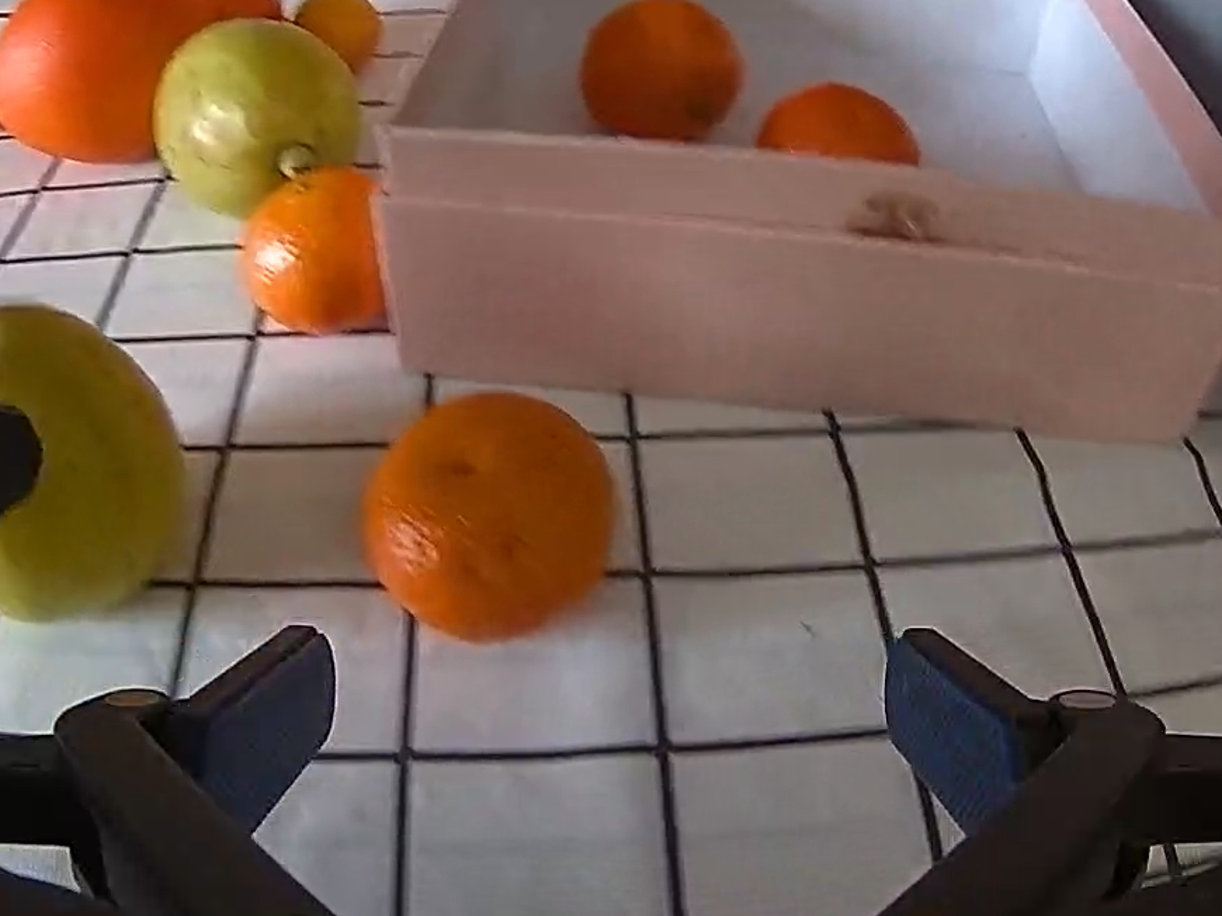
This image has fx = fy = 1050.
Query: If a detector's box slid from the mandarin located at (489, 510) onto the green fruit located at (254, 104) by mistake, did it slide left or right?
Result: left
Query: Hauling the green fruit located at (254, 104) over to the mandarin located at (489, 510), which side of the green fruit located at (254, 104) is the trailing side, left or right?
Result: left
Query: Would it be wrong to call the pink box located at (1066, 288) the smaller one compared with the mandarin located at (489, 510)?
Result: yes
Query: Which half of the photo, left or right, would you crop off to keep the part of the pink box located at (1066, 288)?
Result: left
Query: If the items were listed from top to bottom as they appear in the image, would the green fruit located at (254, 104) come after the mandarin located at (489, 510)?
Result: no
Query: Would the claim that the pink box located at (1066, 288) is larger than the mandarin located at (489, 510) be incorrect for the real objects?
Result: no
